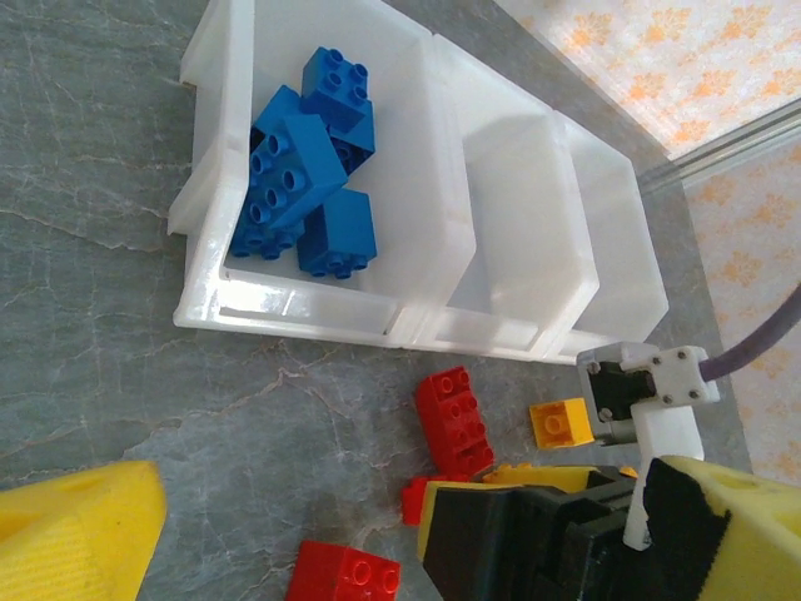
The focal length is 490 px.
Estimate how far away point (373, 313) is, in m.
0.250
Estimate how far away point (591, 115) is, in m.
0.628
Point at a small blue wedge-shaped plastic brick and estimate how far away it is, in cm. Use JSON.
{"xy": [295, 169], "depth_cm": 19.8}
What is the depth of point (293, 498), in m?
0.237
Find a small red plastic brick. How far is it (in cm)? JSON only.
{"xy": [332, 572], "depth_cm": 20.5}
